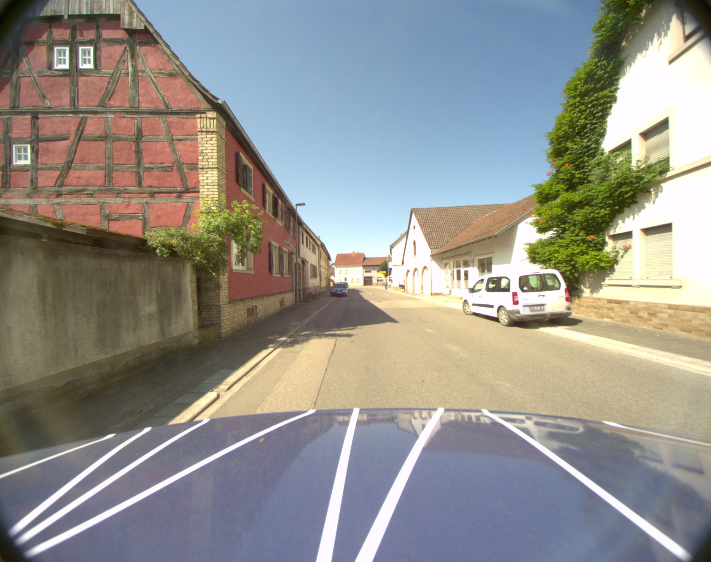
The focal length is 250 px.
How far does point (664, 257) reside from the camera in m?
6.46

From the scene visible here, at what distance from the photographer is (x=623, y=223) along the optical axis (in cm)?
742

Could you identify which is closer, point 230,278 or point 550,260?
point 230,278

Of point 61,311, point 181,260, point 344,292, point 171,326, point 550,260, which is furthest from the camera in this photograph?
point 344,292

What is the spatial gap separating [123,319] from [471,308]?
34.6ft

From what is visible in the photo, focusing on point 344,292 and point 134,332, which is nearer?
point 134,332

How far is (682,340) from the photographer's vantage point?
19.3 ft

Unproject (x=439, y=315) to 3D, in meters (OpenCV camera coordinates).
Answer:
(3.80, 1.44, 11.46)

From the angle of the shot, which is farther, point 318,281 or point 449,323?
point 318,281

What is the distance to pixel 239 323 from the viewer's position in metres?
7.85

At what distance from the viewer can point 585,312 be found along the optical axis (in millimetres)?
8842

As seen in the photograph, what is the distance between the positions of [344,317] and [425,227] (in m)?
18.3

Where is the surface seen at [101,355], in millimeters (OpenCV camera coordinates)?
(-3757, 1055, 3679)

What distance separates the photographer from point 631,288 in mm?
7166

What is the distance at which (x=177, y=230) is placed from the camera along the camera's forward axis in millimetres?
6707

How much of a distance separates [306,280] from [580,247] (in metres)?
18.3

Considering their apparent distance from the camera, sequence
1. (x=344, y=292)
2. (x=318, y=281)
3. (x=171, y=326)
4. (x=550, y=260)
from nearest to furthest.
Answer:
(x=171, y=326)
(x=550, y=260)
(x=344, y=292)
(x=318, y=281)

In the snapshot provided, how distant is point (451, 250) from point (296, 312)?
42.0 ft

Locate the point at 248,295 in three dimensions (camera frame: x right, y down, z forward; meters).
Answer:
(-3.85, 0.41, 8.87)

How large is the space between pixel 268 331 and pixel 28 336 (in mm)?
5686

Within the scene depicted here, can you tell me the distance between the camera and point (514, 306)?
296 inches

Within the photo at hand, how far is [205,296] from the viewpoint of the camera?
20.7 feet

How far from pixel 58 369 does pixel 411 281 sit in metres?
31.3
